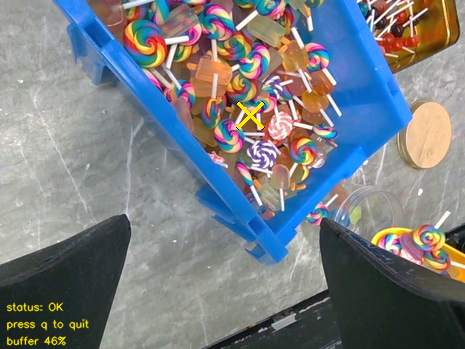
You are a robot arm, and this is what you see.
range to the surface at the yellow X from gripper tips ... 0.156 m
